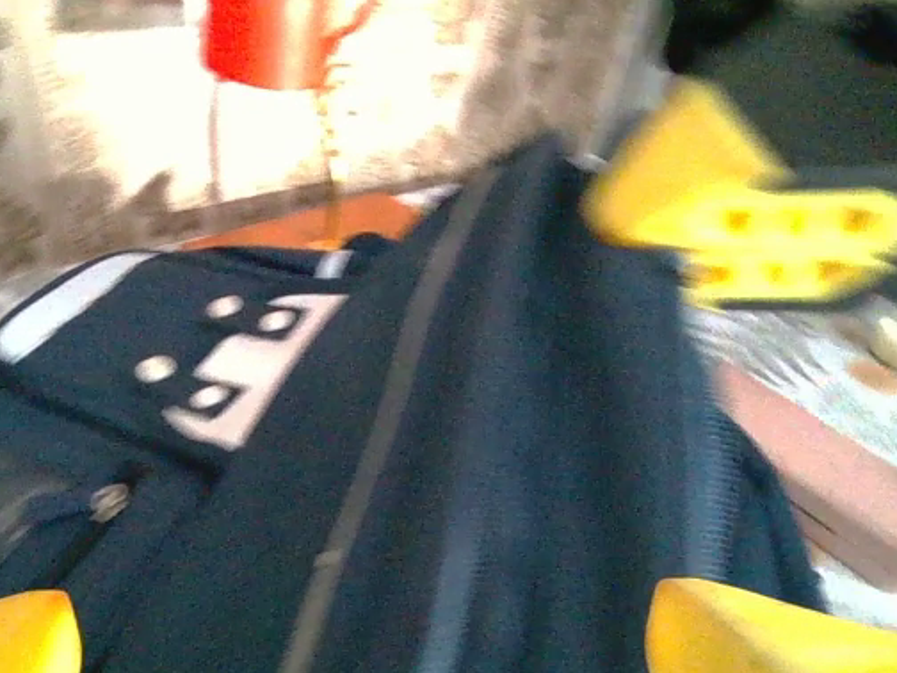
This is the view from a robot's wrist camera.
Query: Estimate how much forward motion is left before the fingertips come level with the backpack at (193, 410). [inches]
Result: About 8.1 in.
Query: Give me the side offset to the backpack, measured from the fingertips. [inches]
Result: 2.9 in left.
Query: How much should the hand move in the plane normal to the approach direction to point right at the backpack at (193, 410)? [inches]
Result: 2.9 in left, 3.3 in down.
